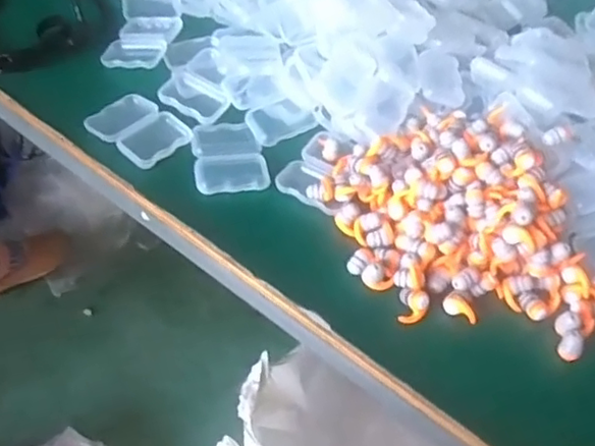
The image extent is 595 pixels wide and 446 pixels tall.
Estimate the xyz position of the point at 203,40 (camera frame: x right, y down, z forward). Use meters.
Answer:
(-0.088, -0.172, 0.594)

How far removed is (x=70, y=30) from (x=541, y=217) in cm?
44.1

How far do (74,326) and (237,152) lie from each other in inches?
31.86

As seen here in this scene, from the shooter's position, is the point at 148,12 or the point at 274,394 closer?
the point at 148,12

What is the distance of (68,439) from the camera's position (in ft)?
3.241

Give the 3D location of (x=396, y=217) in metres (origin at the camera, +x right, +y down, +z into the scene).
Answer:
(0.070, -0.004, 0.457)

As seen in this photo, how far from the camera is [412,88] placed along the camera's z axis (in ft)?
1.703

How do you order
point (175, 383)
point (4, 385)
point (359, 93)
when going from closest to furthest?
point (359, 93)
point (4, 385)
point (175, 383)

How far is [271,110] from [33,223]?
1.033m

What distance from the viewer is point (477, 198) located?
440 mm

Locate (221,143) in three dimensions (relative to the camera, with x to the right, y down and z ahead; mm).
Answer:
(-61, -65, 513)

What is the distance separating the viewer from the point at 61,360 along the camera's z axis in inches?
44.98

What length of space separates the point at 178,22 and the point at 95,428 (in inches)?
30.68

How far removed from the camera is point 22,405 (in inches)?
42.17

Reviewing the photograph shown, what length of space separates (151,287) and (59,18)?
2.442ft

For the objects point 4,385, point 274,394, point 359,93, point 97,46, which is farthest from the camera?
point 4,385

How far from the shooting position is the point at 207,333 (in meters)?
1.250

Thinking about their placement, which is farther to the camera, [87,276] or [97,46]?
[87,276]

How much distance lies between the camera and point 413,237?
1.441ft

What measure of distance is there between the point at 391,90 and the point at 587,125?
151 millimetres

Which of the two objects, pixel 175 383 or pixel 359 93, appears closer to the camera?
pixel 359 93

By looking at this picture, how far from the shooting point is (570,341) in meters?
0.405

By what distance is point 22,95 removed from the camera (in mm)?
558
